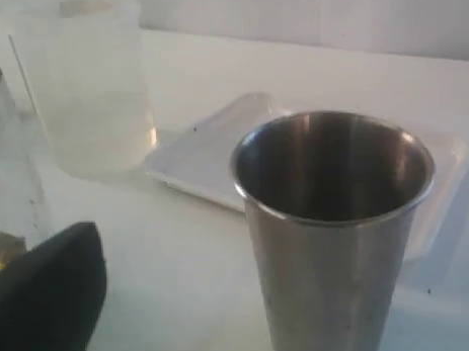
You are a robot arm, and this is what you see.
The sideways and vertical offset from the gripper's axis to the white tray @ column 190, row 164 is 8.6 cm left and 10.0 cm down.
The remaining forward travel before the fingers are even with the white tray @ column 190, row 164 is 31.2 cm.
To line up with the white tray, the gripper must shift left.
